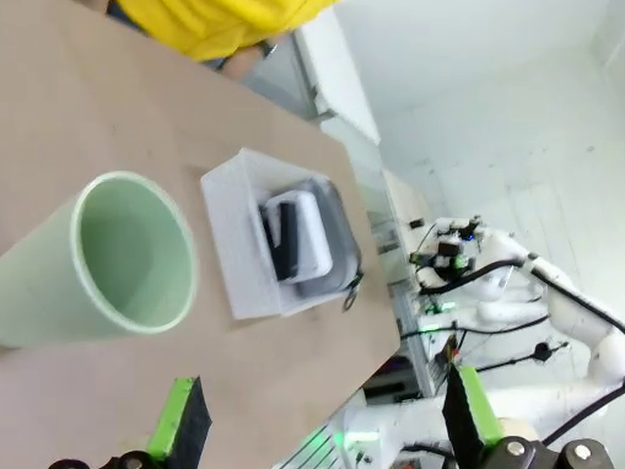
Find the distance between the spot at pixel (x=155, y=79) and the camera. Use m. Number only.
0.53

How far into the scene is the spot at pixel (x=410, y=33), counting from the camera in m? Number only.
2.66

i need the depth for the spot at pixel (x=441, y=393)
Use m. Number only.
2.14

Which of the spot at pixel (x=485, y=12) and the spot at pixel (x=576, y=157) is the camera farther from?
spot at pixel (x=576, y=157)

